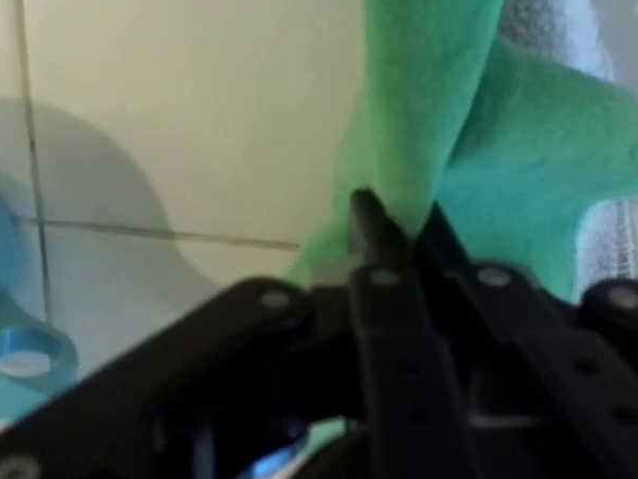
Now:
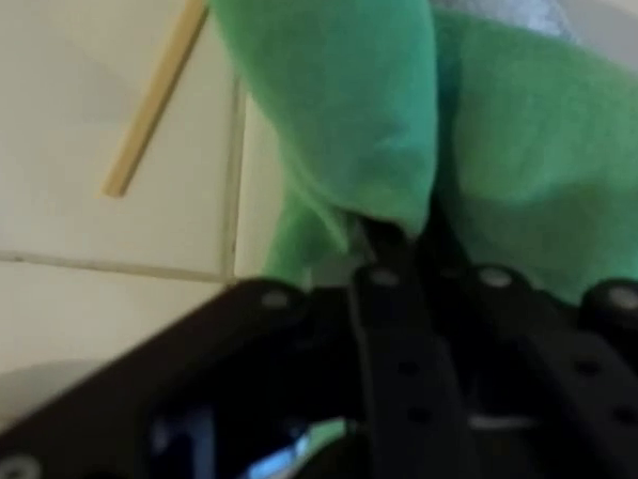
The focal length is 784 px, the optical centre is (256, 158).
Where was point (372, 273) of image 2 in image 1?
on the gripper
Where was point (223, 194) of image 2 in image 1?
hidden
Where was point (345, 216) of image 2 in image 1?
moved
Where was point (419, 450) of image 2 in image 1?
on the gripper
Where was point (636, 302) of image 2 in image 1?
on the gripper
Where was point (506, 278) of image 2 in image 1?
on the gripper
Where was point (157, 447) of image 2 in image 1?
on the gripper
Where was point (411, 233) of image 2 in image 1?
on the gripper
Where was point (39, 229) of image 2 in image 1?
out of view
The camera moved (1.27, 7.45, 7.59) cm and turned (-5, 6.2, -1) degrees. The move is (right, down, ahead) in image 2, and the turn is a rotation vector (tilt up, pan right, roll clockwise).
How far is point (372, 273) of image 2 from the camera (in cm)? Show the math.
In image 1: it moves with the camera, so can't triangulate
Estimated depth ≈ 13.0 cm
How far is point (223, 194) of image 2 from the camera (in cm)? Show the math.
In image 1: hidden, so can't triangulate
Estimated depth ≈ 20.3 cm
